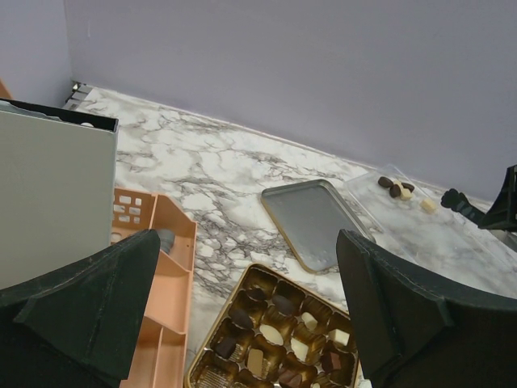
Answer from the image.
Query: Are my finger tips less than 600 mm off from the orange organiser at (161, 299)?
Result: Yes.
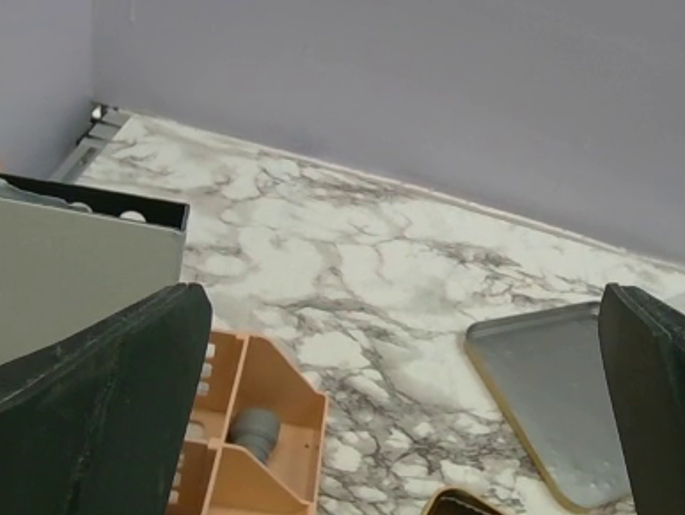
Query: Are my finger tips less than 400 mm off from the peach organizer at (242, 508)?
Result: Yes.
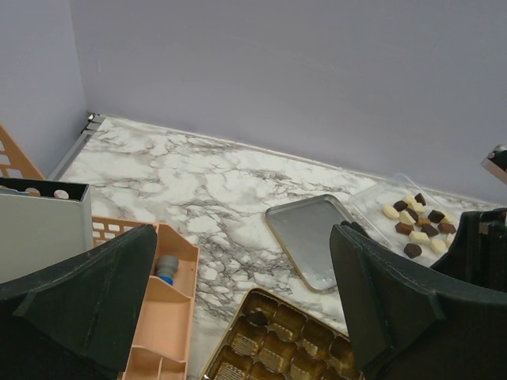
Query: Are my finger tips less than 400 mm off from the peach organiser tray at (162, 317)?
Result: Yes.
